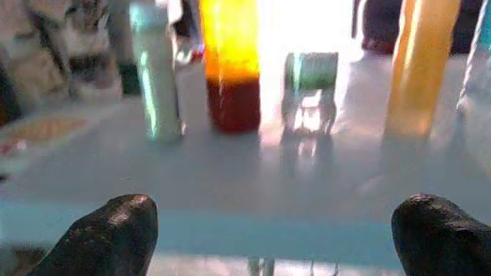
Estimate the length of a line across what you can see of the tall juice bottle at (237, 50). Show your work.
Actual size: about 5.3 cm
Edges: (204, 52), (257, 50)
Apparent size = sqrt((257 - 204)^2 + (52 - 50)^2) = 53 px
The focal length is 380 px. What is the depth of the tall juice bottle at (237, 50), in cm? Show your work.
Distance from the camera = focal length * actual size / apparent size = 380 * 5.3 / 53 = 38.0 cm
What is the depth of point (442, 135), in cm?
40.8
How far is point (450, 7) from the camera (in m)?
0.346
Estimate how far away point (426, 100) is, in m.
0.394
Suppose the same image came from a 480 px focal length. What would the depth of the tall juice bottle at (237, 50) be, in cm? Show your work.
Distance from the camera = focal length * actual size / apparent size = 480 * 5.3 / 53 = 48.0 cm
